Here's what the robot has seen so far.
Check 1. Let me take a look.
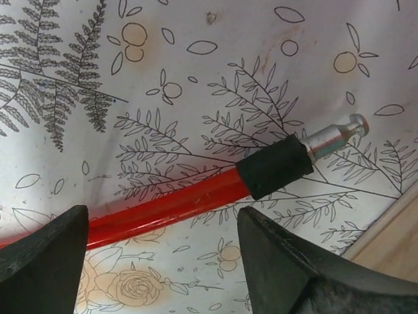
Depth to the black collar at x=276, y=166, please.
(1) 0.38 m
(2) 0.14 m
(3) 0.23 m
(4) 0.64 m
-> 2
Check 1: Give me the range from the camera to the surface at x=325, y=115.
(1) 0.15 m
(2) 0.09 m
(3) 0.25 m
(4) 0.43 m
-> 1
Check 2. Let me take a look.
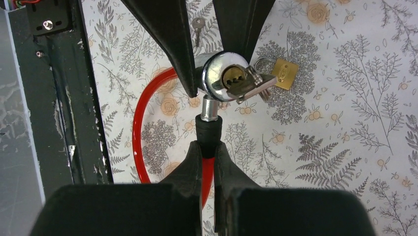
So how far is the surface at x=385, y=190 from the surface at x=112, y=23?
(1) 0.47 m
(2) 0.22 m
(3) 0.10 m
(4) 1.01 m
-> 1
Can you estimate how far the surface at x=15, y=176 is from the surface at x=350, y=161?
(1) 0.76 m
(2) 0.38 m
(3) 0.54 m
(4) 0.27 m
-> 3
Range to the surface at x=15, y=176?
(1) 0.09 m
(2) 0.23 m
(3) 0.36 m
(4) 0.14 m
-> 3
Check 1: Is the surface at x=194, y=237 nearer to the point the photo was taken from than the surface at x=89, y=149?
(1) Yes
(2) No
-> 2
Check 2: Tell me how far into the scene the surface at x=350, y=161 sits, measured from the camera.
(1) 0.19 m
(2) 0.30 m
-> 2
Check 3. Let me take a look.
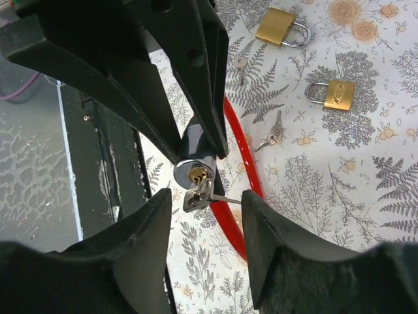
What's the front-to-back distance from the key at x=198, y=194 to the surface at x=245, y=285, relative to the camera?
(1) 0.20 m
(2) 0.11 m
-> 1
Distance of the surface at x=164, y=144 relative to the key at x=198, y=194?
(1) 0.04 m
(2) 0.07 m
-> 1
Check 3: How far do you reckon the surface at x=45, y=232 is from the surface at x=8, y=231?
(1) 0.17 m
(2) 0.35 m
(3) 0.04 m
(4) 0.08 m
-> 4
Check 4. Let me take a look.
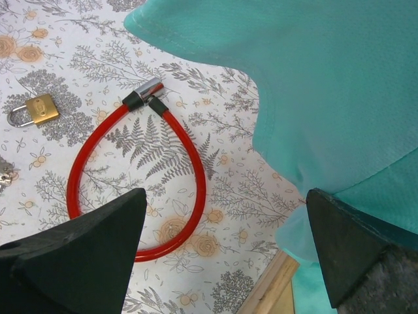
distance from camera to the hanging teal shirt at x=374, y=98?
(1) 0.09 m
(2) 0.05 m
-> 1
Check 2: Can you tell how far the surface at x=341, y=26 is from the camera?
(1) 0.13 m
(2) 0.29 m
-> 2
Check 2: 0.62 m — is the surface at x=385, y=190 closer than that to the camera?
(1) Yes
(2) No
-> 1
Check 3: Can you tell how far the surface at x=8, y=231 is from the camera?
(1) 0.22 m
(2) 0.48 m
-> 2
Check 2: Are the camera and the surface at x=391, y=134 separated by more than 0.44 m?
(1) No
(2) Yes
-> 1
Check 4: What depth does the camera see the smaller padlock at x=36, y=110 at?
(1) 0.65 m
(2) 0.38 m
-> 2
